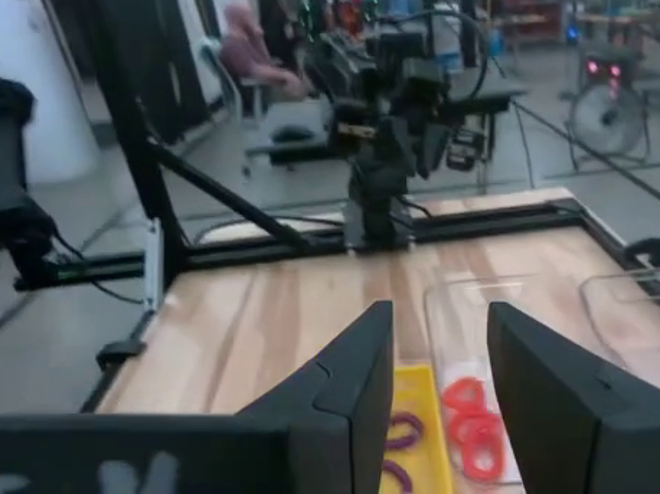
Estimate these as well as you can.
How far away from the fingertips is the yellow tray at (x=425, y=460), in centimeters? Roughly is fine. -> 39
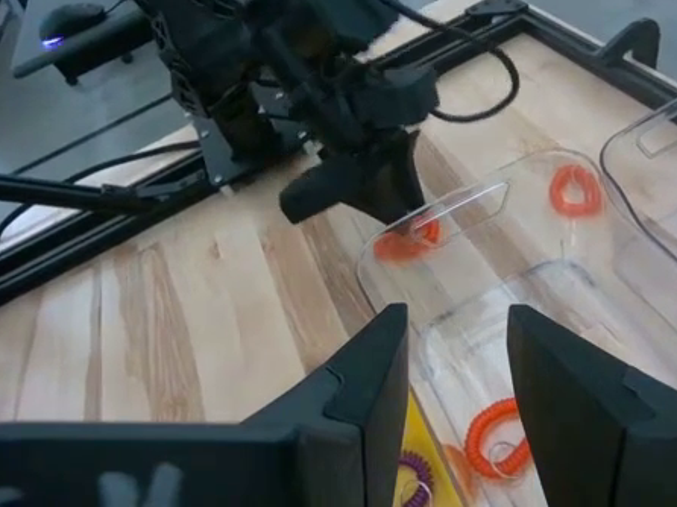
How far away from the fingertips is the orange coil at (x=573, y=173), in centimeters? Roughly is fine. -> 38
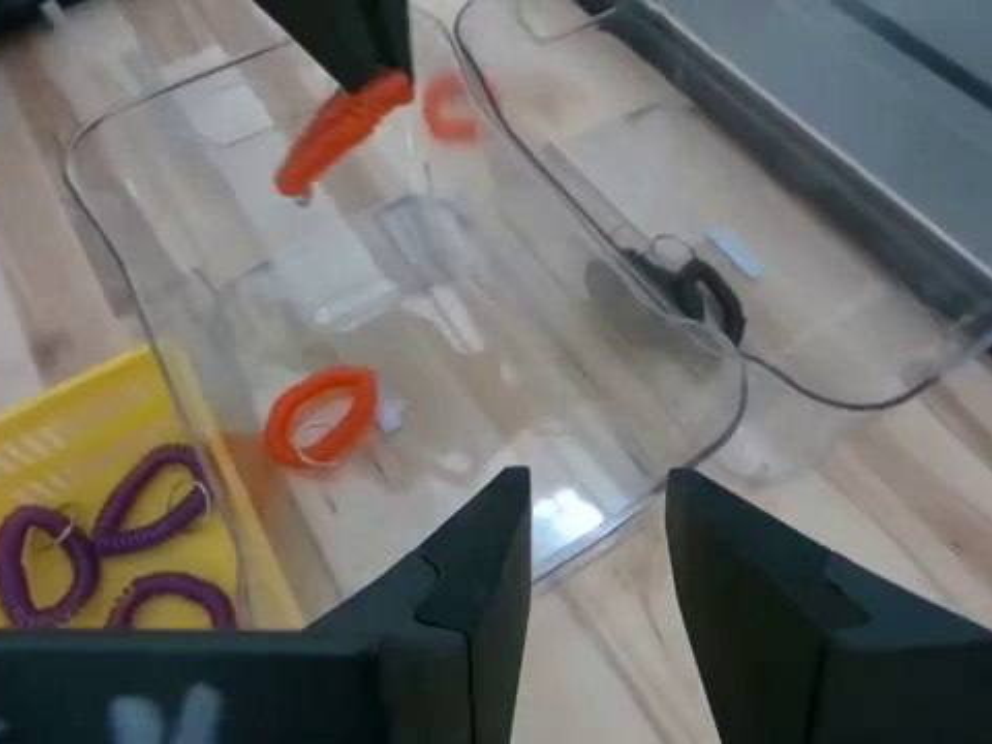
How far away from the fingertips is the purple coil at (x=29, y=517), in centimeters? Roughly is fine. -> 29
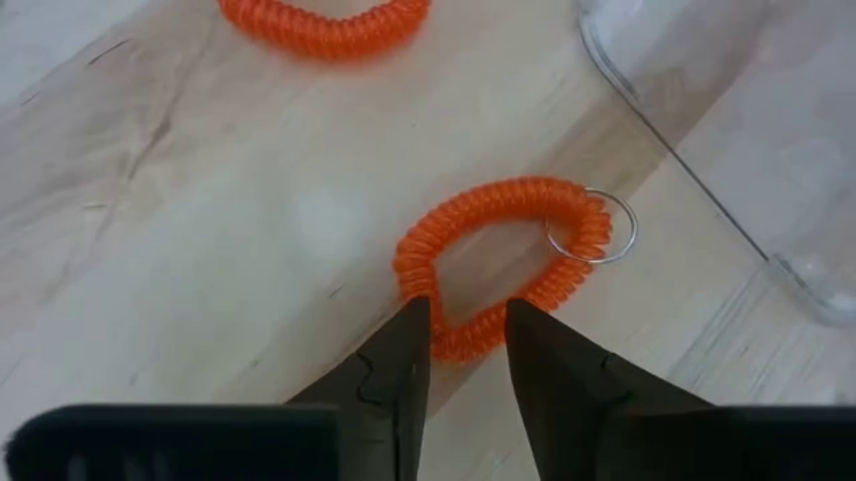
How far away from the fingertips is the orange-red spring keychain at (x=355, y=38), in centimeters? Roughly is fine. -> 8
